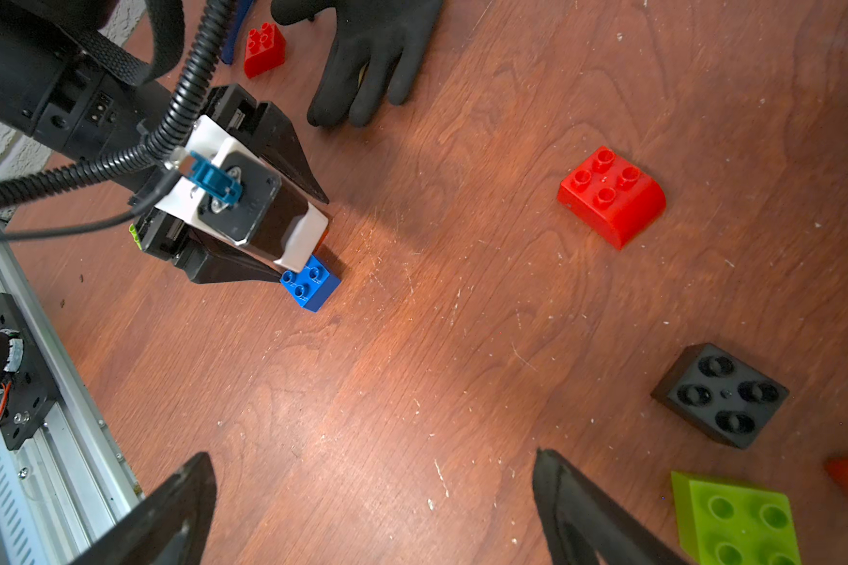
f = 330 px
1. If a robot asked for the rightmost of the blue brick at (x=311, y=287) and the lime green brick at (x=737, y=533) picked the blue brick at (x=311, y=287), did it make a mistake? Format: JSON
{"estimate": "yes"}
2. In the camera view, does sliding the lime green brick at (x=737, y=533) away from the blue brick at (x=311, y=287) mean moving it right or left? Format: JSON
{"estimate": "right"}
